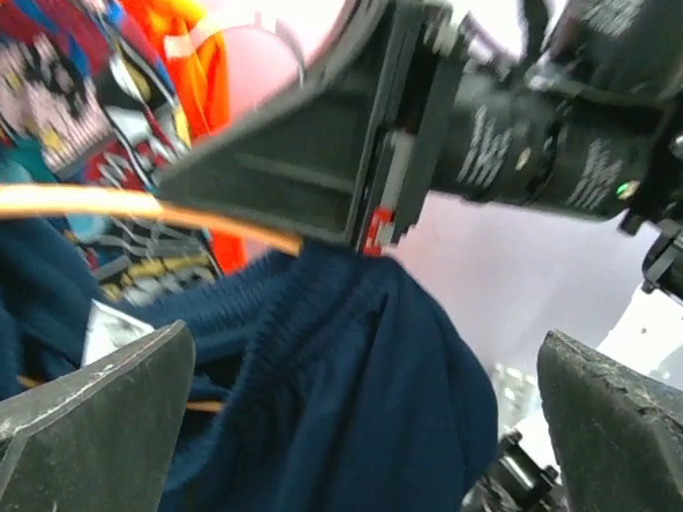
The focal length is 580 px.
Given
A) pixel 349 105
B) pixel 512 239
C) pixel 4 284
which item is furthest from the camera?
pixel 512 239

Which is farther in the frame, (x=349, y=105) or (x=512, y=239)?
(x=512, y=239)

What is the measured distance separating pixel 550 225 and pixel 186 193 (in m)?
0.60

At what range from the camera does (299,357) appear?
10.95 inches

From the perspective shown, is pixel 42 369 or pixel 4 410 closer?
pixel 4 410

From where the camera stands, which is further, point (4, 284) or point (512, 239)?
point (512, 239)

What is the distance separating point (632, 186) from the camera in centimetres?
25.5

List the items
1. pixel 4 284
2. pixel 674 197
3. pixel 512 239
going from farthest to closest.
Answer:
pixel 512 239
pixel 674 197
pixel 4 284

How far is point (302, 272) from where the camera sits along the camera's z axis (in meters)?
0.26

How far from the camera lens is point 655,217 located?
0.918ft

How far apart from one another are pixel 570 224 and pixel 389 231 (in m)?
0.56

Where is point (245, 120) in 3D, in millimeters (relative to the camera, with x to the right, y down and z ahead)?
(-37, -53, 233)

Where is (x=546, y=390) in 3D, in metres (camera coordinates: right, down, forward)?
(0.049, 0.032, 0.137)

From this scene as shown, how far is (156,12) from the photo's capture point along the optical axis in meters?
0.53

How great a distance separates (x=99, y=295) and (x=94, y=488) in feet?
0.66

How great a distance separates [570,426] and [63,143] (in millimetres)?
487

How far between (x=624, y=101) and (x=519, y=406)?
643mm

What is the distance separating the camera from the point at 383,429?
0.29 metres

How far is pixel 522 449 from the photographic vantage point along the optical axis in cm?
54.8

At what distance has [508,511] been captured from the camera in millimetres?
549

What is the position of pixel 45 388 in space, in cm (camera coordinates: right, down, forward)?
(-5.2, 2.3, 10.3)

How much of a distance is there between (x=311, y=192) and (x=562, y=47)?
0.405 feet

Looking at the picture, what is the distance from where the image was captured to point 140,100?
0.46m
